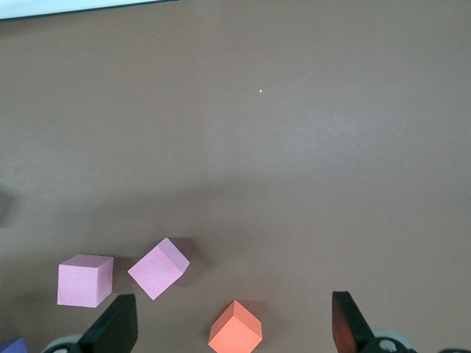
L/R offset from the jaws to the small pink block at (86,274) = 24.7 cm left
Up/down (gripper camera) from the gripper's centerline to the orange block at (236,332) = Down
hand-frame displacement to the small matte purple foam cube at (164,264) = 12.6 cm left, 11.1 cm down and 33.0 cm forward
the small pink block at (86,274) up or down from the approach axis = Down
